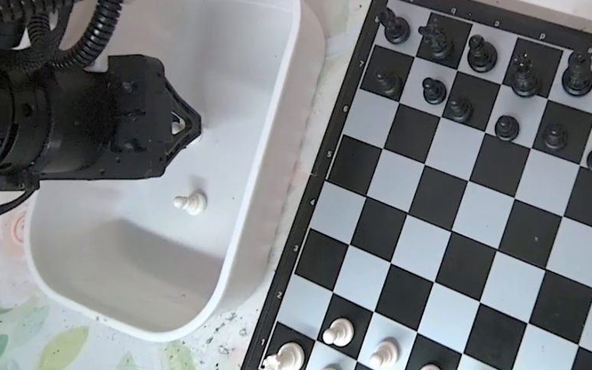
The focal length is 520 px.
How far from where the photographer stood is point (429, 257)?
328 mm

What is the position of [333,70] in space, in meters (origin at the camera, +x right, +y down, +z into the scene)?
(0.031, -0.080, 0.394)

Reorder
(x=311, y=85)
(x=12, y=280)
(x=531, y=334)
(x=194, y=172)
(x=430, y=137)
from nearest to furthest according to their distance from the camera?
(x=531, y=334) → (x=430, y=137) → (x=311, y=85) → (x=194, y=172) → (x=12, y=280)

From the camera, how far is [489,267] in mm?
309

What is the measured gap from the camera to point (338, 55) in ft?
1.294

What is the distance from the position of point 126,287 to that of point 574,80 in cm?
34.4

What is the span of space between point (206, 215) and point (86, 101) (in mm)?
136

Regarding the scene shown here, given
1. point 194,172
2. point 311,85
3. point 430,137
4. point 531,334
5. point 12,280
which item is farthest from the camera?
point 12,280

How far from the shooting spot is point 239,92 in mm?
429

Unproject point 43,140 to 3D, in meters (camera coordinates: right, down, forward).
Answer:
(-0.117, -0.021, 0.300)

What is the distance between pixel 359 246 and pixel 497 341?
0.108 meters

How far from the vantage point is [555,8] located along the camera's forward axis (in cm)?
31.9

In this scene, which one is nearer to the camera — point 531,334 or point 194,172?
point 531,334

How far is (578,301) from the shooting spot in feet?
0.922

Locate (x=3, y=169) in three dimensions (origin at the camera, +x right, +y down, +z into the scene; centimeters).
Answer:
(-13.2, -0.8, 29.6)

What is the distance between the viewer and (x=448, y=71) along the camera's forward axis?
0.335 meters

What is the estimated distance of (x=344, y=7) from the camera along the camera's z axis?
0.397m

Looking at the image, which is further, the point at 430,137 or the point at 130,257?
the point at 130,257

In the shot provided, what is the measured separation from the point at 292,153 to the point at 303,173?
0.059 ft

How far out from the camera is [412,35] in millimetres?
350

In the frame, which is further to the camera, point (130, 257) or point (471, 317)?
point (130, 257)

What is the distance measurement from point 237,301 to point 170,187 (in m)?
0.113

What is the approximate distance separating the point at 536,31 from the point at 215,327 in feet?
1.000
